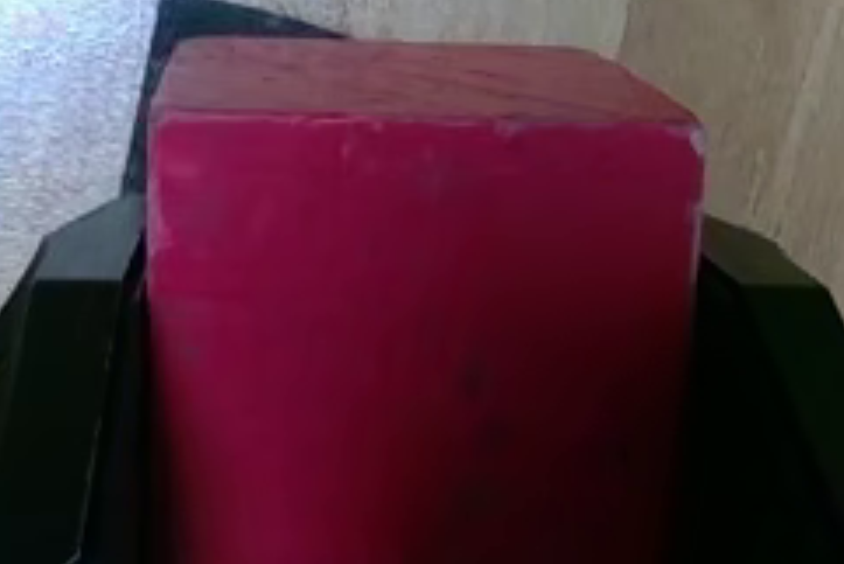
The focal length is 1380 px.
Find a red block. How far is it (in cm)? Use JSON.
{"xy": [425, 246], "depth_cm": 10.5}
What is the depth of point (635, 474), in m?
0.11
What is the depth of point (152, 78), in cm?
14.8
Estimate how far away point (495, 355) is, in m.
0.11
